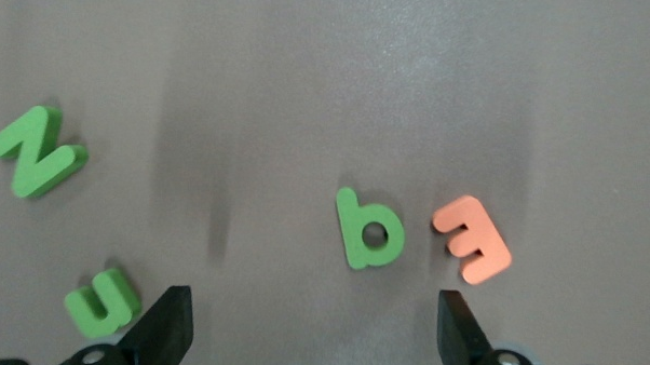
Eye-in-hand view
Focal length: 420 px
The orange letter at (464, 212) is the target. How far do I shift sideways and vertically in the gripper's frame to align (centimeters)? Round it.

The gripper should go 6 cm right and 4 cm up.

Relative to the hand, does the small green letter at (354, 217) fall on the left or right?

It's right for the small green letter at (354, 217).

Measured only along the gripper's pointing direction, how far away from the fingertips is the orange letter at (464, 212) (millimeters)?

The orange letter at (464, 212) is 7 mm ahead.

